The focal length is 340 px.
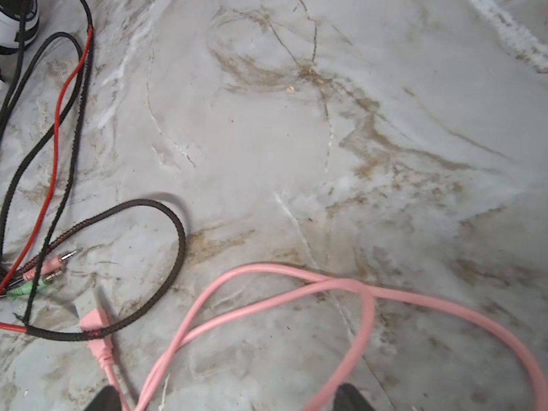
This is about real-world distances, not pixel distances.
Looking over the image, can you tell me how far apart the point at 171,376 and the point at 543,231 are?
181mm

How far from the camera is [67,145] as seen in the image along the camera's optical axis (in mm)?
276

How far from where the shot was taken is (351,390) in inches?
3.59

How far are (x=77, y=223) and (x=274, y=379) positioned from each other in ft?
0.56

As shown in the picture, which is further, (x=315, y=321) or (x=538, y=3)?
(x=538, y=3)

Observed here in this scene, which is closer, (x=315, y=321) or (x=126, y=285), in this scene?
(x=315, y=321)

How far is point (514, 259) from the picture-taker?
0.491 feet

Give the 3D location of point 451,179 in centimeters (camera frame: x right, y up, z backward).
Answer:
(8.0, 1.1, -16.8)

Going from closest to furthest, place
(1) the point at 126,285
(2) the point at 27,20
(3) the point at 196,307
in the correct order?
(3) the point at 196,307 < (1) the point at 126,285 < (2) the point at 27,20

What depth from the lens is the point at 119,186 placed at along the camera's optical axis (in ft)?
0.78

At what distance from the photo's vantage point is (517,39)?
183 millimetres

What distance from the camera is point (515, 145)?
0.17m

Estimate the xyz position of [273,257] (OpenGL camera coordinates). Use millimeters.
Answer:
(-2, -26, -181)

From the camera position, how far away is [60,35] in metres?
0.33

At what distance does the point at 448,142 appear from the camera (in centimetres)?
17.5

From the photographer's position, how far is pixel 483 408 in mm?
135

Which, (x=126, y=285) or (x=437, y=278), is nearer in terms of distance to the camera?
(x=437, y=278)

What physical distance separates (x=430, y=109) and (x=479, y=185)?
1.74 inches

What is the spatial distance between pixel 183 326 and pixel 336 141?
127 mm

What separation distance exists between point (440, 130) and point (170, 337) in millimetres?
174

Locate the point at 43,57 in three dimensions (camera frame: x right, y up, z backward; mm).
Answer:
(-263, 158, -349)

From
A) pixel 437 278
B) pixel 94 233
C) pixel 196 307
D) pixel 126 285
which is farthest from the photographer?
pixel 94 233

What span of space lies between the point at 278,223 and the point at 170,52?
7.07 inches
